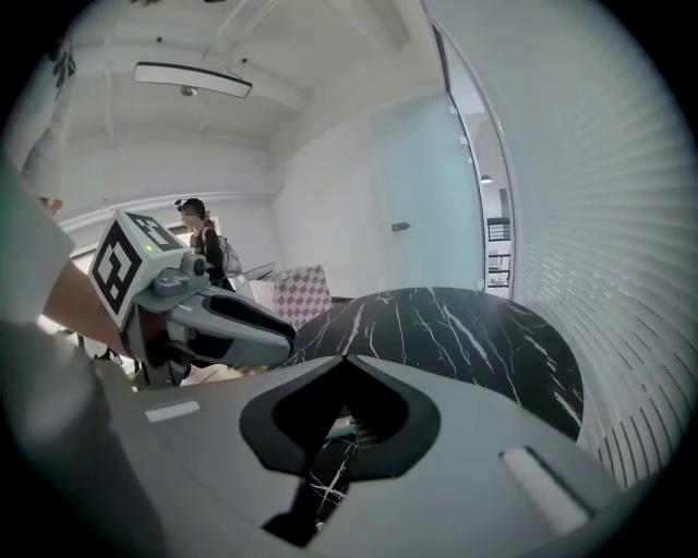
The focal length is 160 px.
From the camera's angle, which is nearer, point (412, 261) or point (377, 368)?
point (377, 368)

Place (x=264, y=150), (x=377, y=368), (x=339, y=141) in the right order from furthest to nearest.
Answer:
1. (x=264, y=150)
2. (x=339, y=141)
3. (x=377, y=368)

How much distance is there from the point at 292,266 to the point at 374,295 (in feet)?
8.580

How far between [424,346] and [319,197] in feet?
7.968

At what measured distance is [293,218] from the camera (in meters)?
2.722

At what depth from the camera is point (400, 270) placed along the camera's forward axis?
1.950 m

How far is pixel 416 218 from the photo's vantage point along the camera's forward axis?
65.90 inches

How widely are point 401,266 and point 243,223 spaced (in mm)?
2816

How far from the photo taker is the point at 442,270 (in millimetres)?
1696

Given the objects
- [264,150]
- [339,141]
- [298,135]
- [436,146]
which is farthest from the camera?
[264,150]

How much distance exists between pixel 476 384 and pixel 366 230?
196.0cm

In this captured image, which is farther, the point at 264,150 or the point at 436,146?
the point at 264,150

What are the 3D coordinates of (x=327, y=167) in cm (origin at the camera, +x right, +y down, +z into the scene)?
(-30.6, -152.7, 206.4)

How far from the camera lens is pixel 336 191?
210.0cm

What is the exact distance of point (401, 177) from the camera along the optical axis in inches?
63.26

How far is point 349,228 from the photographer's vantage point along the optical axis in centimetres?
215.8

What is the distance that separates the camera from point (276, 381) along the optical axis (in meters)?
0.069

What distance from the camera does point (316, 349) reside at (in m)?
0.469

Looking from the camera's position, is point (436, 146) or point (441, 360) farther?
point (436, 146)

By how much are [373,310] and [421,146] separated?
180.1 centimetres

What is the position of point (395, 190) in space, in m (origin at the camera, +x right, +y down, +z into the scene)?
(0.515, -0.960, 1.691)

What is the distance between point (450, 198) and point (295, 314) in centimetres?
197.4

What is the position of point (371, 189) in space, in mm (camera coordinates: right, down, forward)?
(263, -1040, 1834)
